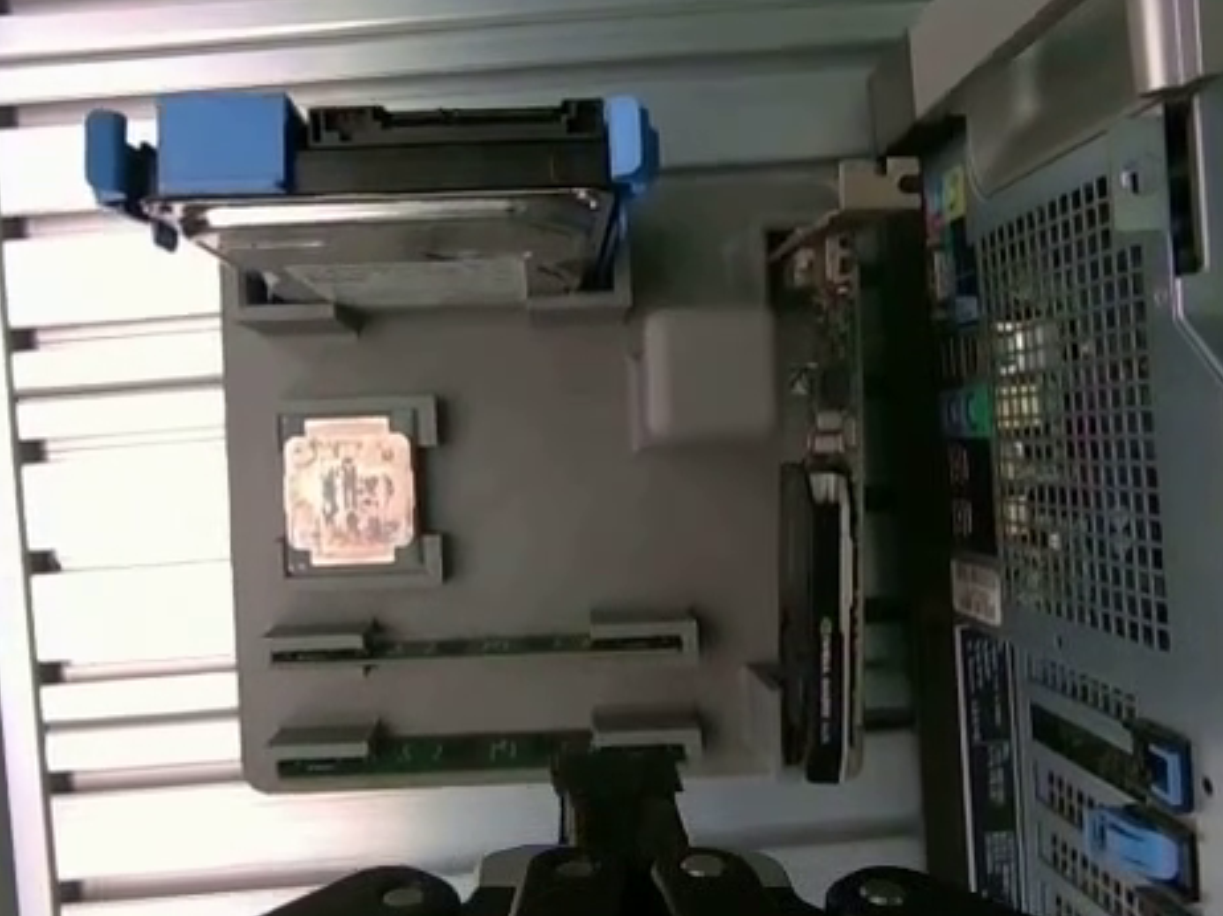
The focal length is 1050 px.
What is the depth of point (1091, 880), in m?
0.312
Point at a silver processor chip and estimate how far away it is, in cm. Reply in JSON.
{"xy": [348, 472], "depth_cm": 35.0}
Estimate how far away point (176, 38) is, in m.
0.371
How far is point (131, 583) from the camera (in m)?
0.372
